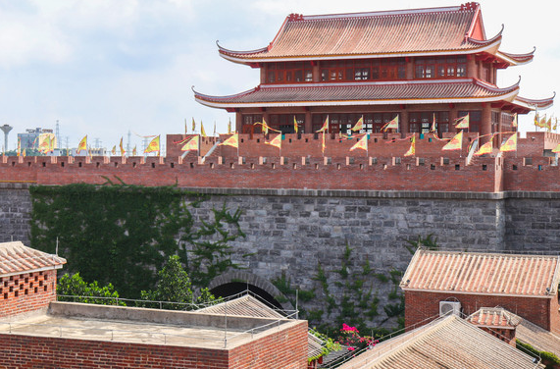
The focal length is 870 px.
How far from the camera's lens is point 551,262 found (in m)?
26.8

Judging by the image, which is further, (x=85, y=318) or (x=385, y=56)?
(x=385, y=56)

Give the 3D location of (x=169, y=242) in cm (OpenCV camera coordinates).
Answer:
(-448, 236, 3486)

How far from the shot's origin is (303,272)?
32.9 m

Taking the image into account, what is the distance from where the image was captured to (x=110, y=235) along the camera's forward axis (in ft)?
117

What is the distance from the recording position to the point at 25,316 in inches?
641

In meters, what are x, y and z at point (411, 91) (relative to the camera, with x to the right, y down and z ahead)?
(5.99, -4.23, 39.71)

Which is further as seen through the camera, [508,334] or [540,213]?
[540,213]

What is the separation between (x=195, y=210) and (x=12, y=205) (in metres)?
8.89

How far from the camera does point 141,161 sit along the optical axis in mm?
35762

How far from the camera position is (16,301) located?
16114mm

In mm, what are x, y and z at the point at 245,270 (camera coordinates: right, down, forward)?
(-1344, 3356, 33810)

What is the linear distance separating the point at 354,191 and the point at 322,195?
1292 mm

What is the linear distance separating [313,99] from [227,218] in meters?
8.75

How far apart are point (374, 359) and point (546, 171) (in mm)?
15438

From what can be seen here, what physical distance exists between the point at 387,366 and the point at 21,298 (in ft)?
25.5

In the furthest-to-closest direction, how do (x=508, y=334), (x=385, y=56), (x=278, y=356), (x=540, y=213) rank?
(x=385, y=56) → (x=540, y=213) → (x=508, y=334) → (x=278, y=356)

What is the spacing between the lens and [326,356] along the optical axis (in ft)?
84.1

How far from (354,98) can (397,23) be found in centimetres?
572

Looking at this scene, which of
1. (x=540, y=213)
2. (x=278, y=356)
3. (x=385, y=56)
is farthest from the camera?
(x=385, y=56)

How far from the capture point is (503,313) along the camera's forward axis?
963 inches

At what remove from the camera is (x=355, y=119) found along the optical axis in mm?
41218

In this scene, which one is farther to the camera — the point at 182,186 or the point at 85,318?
the point at 182,186
